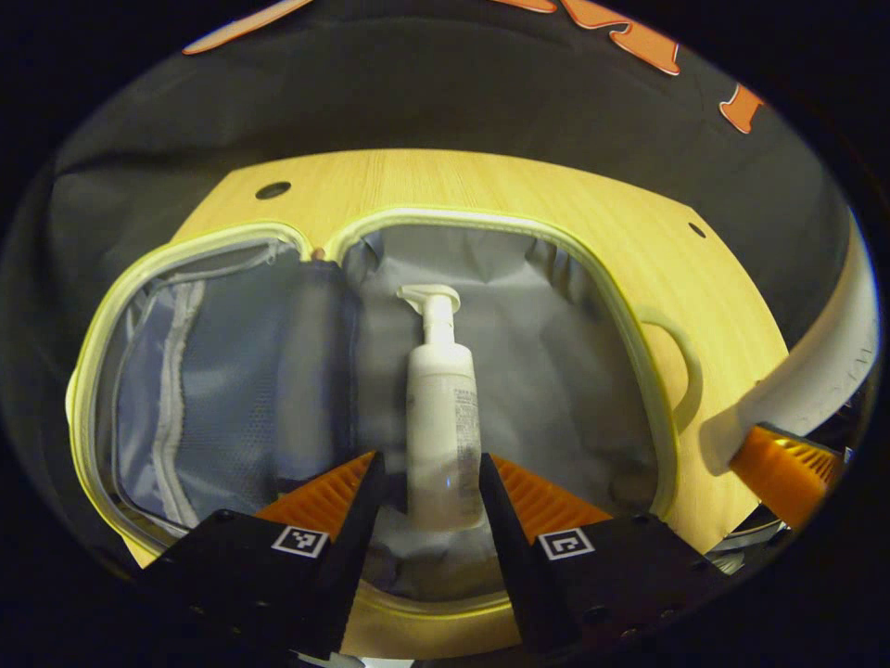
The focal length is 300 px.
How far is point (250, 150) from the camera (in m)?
0.353
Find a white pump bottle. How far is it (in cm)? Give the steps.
Location: (439, 395)
Edge pixels: (407, 409), (478, 405)
Size in pixels = √((478 - 407)² + (409 - 405)²) = 71 px
Real size ≈ 3.9 cm
Distance from the camera = focal length × real size / size in pixels = 300 × 3.9 / 71 = 16.5 cm
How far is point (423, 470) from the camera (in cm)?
14.0
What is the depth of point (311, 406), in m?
0.132
